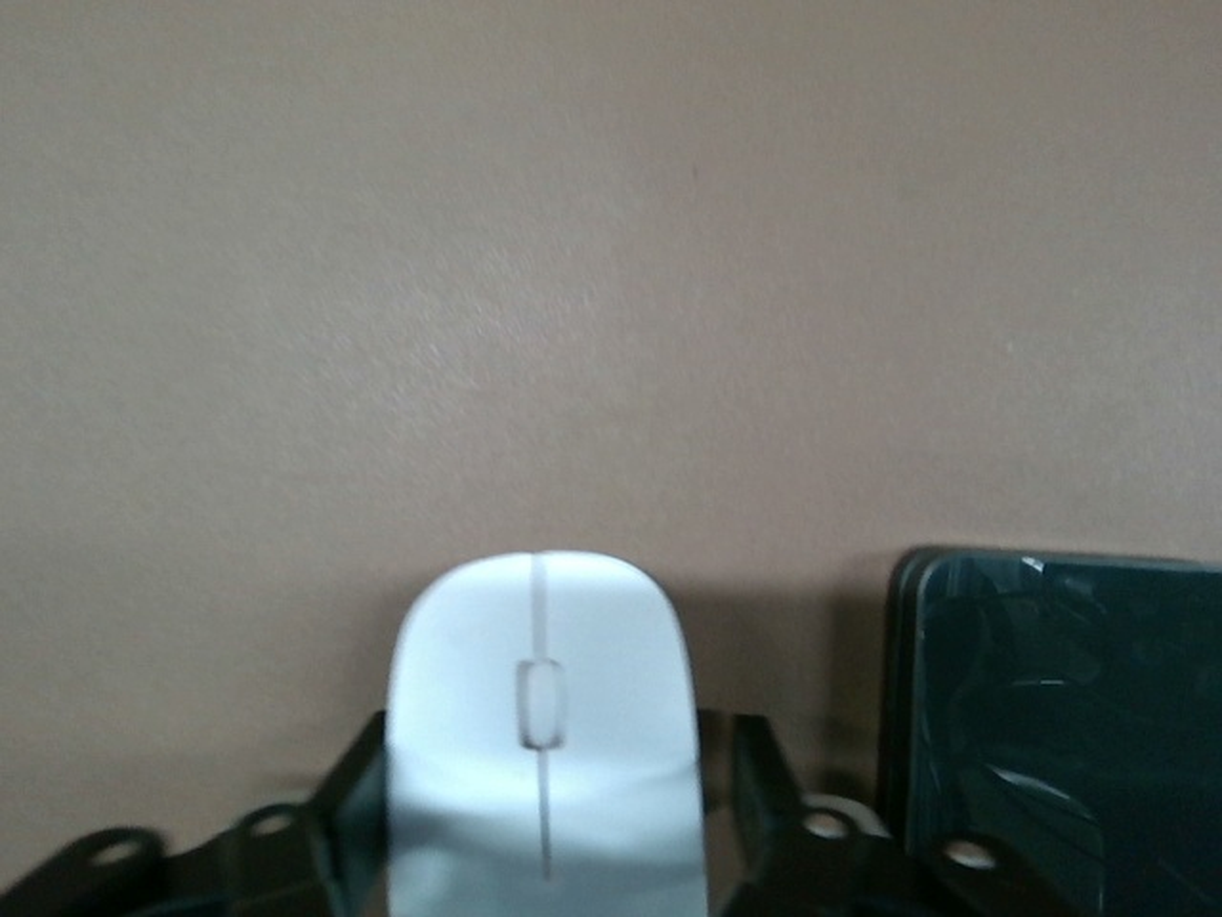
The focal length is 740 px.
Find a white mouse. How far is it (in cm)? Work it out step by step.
Position in the image: (545, 753)
Opposite edges: (386, 737), (695, 733)
Span in pixels = √((695 - 386)² + (737 - 733)²) = 309 px
Real span ≈ 5.9 cm
Depth = focal length × real span / span in pixels = 740 × 5.9 / 309 = 14.1 cm
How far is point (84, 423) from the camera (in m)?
0.155
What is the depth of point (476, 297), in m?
0.159
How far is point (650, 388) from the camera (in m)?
0.159
